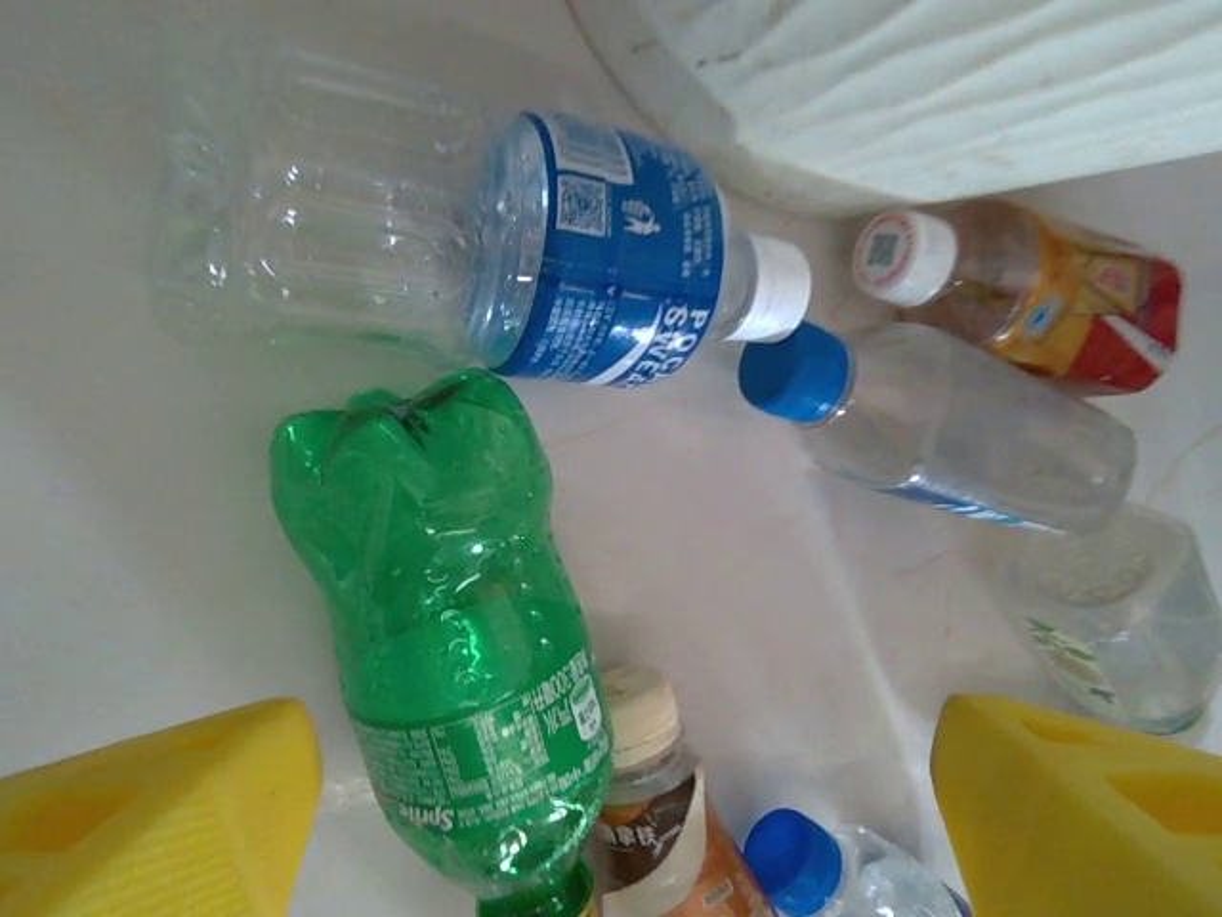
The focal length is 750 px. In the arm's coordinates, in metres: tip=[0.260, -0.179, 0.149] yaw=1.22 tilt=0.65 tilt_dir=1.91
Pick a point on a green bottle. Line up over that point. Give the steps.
Green bottle: at (449, 631)
Where the gripper would land: (445, 611)
Offset right in the image ≈ 0.000 m
Offset up in the image ≈ -0.004 m
Image right, in the arm's axes = (cos(yaw), sin(yaw)) = (cos(1.22), sin(1.22)) = (0.344, 0.939)
Image up, in the arm's axes = (-sin(yaw), cos(yaw)) = (-0.939, 0.344)
Move = offset right × image right + offset up × image up = 0.000 × (0.344, 0.939) + (-0.004) × (-0.939, 0.344) = (0.004, -0.001) m
New position = tip + move = (0.260, -0.179) + (0.004, -0.001) = (0.264, -0.180) m
Distance to move = √(0.004² + (-0.001)²) = 0.004 m
Lined up before moving (within 0.02 m)? 0.004 < 0.02, so yes
